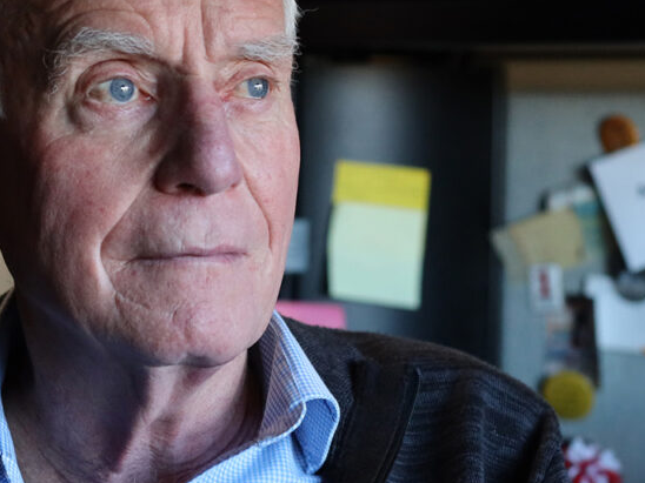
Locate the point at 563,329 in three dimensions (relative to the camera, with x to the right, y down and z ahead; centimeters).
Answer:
(27, 10, 189)

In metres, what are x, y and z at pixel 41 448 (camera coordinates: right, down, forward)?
(-0.22, 0.16, 1.23)

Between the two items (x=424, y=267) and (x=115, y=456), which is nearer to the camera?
(x=115, y=456)

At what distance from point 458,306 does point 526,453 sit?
2.11ft

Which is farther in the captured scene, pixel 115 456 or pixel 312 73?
pixel 312 73

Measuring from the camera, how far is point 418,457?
3.98ft

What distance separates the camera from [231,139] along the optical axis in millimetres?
1158

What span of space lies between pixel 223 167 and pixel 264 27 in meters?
0.13

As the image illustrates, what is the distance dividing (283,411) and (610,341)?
763mm

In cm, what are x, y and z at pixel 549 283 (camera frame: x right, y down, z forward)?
(26, 5, 189)

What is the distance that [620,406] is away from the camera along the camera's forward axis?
6.15 ft

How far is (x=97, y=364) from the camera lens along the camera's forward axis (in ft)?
3.96

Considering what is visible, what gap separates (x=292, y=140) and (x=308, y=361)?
0.17 m

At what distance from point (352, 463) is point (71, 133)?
1.04ft

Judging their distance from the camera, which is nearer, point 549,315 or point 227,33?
point 227,33

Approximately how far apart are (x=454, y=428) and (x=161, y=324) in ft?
0.79

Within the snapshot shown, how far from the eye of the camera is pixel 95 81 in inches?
45.3

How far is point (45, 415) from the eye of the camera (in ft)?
4.07

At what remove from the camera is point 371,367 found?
1276mm

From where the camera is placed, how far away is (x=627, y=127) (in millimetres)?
1877

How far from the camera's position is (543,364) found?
6.23 ft
